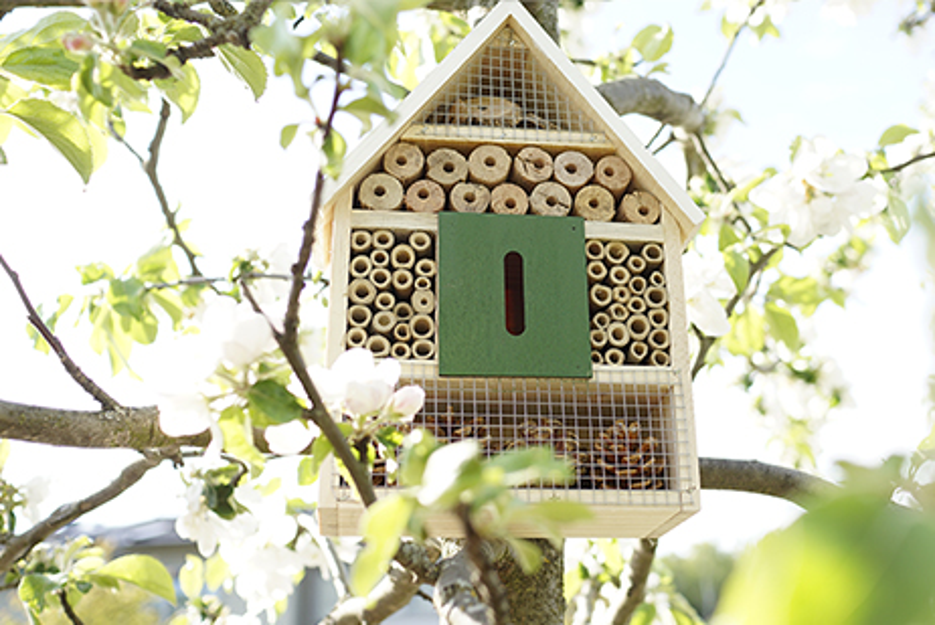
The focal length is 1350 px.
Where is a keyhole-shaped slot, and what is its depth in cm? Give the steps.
Location: (515, 294)
Opposite edges: (513, 251), (517, 334)
Span in the image = sqrt((517 - 513)^2 + (334 - 251)^2) = 83 px
Physical span: about 5.6 cm
Distance = focal length * physical span / span in the image = 1350 * 5.6 / 83 = 91.1 cm
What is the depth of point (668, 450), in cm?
82.2
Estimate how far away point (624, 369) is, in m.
0.824
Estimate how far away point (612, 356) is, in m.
0.839
